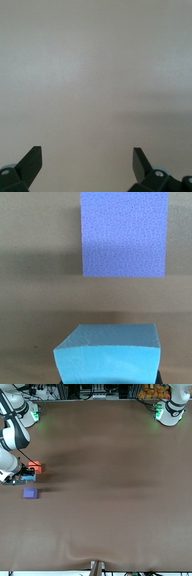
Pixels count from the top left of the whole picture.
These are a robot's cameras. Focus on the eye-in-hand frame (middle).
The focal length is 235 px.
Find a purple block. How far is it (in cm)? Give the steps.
Pixel: (124, 232)
Edges: (81, 233), (166, 233)
Apparent size = 166 - 81 = 85 px
Real size ≈ 5.8 cm
Depth = focal length × real size / apparent size = 235 × 5.8 / 85 = 16.0 cm
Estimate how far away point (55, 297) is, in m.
0.241
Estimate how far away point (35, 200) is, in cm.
21.5
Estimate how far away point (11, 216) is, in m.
0.219
